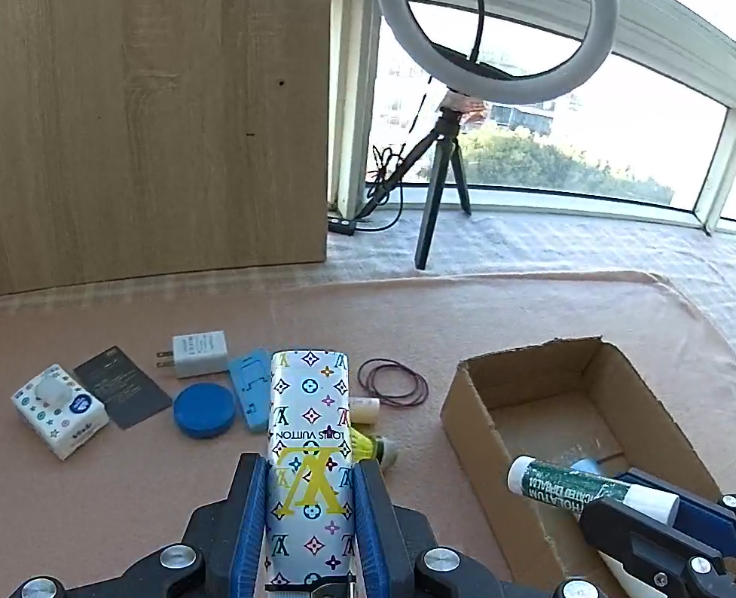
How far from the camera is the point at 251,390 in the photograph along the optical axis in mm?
362

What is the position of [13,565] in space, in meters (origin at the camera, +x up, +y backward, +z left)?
(-0.179, -0.207, 0.239)

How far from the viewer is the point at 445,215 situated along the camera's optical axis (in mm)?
689

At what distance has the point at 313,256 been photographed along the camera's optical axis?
1.759 feet

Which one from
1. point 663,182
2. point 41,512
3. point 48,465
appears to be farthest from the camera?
point 663,182

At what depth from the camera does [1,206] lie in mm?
390

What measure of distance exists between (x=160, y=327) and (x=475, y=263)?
0.39 meters

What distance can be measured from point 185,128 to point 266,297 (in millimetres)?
199

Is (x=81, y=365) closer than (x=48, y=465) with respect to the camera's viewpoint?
No

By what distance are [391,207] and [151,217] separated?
0.34m

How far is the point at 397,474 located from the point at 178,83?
41.7 centimetres

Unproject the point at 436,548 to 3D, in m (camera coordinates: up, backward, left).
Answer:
(-0.048, -0.080, -0.015)

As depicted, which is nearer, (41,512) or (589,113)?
(41,512)

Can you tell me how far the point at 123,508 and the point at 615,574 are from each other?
360 mm

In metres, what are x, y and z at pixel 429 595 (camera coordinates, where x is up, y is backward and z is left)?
(-0.053, -0.071, -0.013)

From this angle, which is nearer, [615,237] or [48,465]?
[48,465]

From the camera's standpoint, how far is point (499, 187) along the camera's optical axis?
752 millimetres

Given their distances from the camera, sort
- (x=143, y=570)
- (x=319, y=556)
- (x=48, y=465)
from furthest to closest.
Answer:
(x=48, y=465)
(x=319, y=556)
(x=143, y=570)

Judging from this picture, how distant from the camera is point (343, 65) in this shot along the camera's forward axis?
0.52 metres

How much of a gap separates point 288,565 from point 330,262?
18.06 inches

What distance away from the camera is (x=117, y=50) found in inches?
14.51

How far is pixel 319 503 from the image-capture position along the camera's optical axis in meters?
0.11

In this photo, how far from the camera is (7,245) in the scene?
0.41m
